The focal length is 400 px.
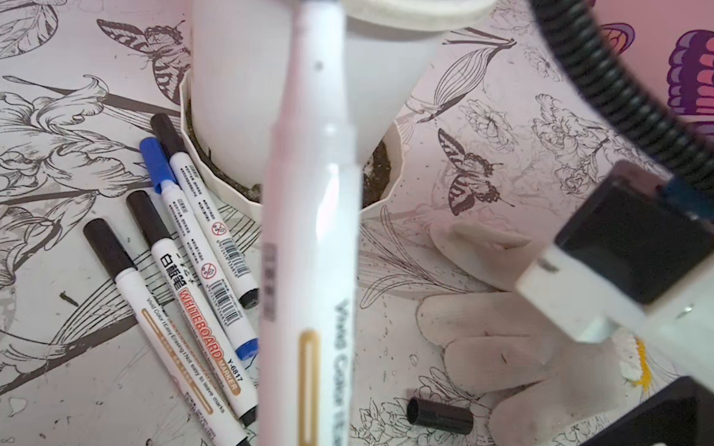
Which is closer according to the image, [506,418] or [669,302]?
[669,302]

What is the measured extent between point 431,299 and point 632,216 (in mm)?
159

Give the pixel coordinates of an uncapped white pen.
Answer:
[309,253]

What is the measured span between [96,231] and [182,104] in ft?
0.324

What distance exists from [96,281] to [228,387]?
8.8cm

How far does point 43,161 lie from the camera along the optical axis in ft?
0.717

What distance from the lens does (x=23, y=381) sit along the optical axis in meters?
0.159

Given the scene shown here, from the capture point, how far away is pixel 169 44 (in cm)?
31.2

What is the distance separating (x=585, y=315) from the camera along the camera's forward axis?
0.451 feet

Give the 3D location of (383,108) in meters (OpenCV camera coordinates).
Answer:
(0.012, -0.057, 0.228)

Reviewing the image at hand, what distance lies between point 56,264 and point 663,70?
732 mm

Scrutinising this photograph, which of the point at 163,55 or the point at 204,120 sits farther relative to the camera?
the point at 163,55

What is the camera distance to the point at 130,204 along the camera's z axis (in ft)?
0.708

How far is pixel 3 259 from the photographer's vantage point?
18.2cm

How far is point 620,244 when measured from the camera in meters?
0.129

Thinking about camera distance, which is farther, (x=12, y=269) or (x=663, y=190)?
(x=12, y=269)

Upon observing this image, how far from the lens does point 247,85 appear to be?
0.670 ft

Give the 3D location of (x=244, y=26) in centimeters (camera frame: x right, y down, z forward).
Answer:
(-5.1, -8.1, 18.1)
